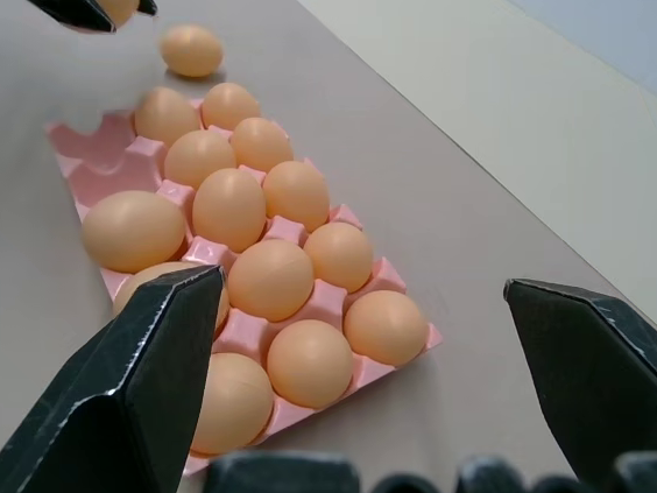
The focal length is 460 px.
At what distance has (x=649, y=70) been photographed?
0.596m

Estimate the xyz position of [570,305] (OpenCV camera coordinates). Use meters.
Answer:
(0.041, 0.010, 0.077)

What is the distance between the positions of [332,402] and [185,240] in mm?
112

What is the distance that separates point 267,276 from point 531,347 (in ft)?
0.475

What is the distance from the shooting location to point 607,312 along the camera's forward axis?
0.070m

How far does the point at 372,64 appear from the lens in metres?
0.495

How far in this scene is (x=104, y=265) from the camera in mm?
216

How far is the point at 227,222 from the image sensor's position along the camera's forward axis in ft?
0.798

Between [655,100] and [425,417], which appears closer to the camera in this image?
[425,417]

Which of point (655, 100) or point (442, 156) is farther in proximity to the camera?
point (655, 100)

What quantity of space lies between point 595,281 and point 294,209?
0.748ft

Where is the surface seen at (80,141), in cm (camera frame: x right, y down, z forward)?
(-15.7, -6.6, 29.4)

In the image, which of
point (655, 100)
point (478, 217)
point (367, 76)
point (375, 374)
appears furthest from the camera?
point (655, 100)

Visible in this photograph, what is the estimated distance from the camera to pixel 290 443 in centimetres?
21.1

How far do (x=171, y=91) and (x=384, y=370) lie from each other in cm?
22.7

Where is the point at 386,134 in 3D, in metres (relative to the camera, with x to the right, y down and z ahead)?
(0.051, -0.098, 0.408)

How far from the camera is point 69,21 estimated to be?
0.266 meters

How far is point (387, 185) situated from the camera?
35.8 cm

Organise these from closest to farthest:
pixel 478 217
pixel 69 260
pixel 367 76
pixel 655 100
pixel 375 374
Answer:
pixel 375 374, pixel 69 260, pixel 478 217, pixel 367 76, pixel 655 100

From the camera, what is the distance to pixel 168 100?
0.987ft

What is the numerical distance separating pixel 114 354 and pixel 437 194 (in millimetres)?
329

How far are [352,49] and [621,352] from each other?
1.645ft
